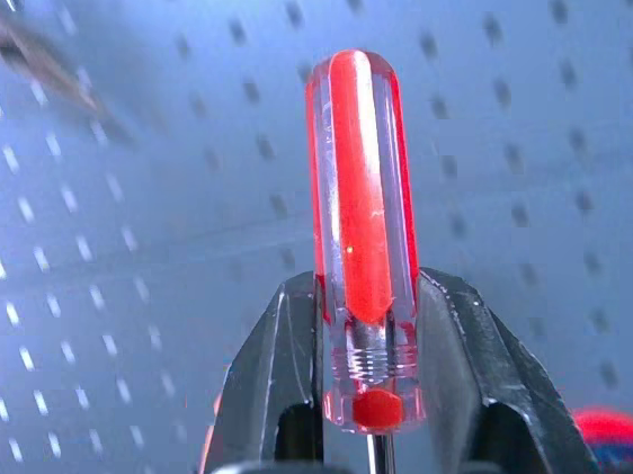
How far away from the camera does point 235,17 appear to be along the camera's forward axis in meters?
0.183

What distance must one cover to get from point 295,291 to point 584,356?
0.146 meters

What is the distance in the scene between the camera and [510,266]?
0.584ft

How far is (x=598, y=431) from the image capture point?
0.175 m

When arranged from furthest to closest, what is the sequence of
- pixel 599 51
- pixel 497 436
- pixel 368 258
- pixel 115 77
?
1. pixel 115 77
2. pixel 599 51
3. pixel 368 258
4. pixel 497 436

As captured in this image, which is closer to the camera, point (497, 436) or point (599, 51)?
point (497, 436)

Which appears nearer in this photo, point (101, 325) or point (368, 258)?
point (368, 258)

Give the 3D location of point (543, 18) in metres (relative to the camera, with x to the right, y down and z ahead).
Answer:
(0.087, -0.084, 0.167)

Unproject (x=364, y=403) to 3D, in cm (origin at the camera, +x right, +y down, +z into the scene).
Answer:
(1.0, 3.5, 9.1)

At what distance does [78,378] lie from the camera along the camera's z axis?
0.690 feet

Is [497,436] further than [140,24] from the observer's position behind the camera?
No

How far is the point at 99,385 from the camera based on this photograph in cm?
20.9

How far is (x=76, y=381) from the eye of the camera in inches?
8.29

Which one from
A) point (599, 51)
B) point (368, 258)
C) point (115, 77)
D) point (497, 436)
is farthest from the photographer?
point (115, 77)

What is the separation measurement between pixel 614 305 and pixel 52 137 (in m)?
0.248

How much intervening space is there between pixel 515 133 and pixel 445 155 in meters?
0.027

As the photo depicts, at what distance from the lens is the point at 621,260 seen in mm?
170

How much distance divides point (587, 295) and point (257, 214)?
139 mm

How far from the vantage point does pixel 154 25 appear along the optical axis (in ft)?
0.613

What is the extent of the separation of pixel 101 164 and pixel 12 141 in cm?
4.4

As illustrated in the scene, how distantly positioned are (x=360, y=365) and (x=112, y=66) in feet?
0.554

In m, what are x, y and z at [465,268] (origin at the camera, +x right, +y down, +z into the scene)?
(0.062, 0.013, 0.181)

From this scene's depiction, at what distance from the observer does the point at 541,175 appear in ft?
0.561
